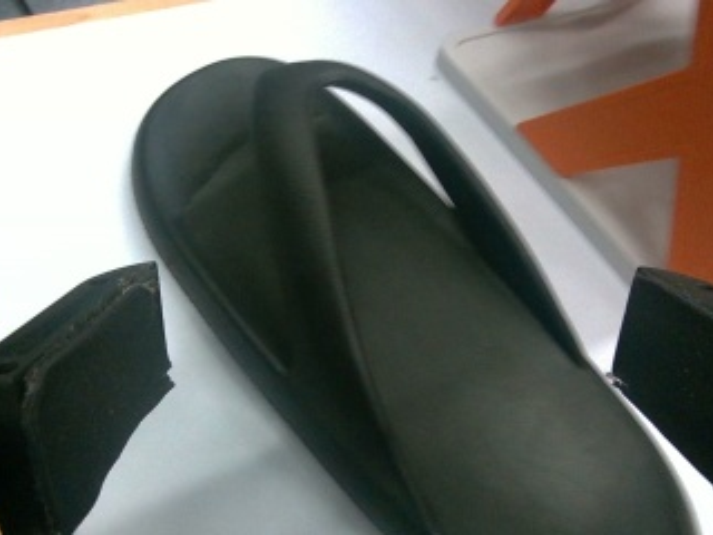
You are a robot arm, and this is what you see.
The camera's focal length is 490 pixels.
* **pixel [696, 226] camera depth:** 18.8 centimetres
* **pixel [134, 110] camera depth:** 25.2 centimetres
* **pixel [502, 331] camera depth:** 18.6 centimetres
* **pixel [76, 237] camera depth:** 20.9 centimetres
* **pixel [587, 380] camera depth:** 17.9 centimetres
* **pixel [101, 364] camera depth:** 7.1 centimetres
